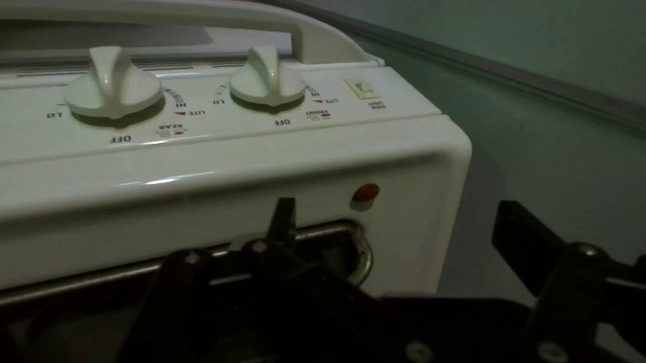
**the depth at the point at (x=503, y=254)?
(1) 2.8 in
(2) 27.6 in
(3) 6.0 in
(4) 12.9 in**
(3) 6.0 in

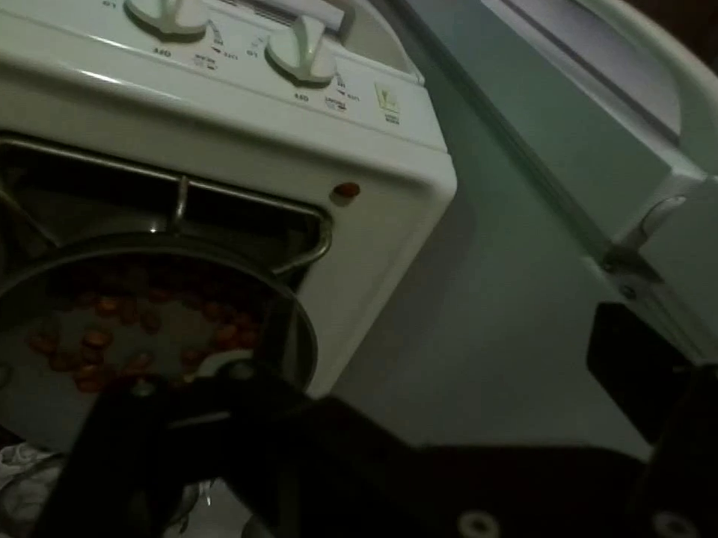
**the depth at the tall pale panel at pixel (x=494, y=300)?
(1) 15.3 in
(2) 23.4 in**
(1) 15.3 in

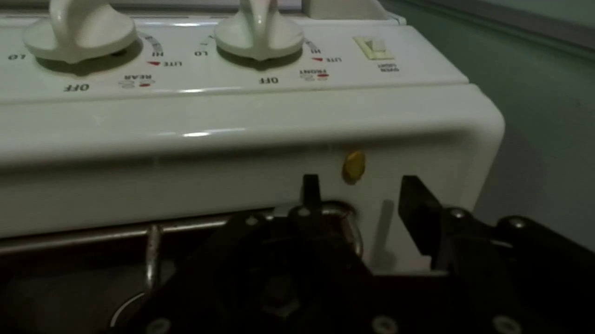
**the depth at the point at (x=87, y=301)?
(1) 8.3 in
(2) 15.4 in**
(1) 8.3 in

